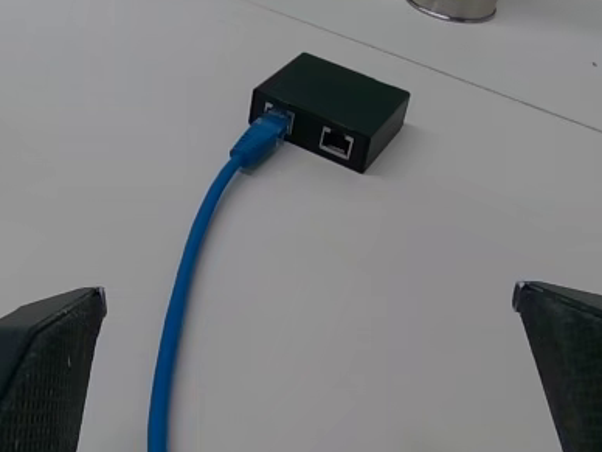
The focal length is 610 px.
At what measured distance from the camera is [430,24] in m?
0.384

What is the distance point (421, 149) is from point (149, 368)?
16.1 cm

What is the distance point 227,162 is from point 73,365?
0.155 m

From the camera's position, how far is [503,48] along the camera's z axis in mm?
371

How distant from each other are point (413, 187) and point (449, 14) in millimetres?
185

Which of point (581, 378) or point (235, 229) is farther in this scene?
point (235, 229)

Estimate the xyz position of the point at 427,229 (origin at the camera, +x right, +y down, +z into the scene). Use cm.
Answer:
(4.7, 0.1, 23.7)

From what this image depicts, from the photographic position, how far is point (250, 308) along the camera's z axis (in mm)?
189

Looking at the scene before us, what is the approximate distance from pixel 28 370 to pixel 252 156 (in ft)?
0.576

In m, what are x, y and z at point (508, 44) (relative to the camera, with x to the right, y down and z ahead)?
(0.122, -0.107, 0.377)

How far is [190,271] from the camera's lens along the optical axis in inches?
7.59

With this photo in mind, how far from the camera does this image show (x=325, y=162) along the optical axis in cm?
25.5

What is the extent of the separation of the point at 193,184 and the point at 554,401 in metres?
0.166

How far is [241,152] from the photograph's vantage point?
23.5 cm

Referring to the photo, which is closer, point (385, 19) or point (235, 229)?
point (235, 229)

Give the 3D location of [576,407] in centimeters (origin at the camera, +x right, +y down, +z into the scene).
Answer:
(3.8, 2.5, 8.7)

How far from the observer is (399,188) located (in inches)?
9.92

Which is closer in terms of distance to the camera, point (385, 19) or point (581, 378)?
point (581, 378)

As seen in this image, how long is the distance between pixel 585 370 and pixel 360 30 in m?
0.307

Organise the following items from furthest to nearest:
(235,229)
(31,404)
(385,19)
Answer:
(385,19), (235,229), (31,404)

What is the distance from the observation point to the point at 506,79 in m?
0.342

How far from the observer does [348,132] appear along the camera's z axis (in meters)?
0.245

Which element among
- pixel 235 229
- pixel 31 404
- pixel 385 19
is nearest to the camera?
pixel 31 404
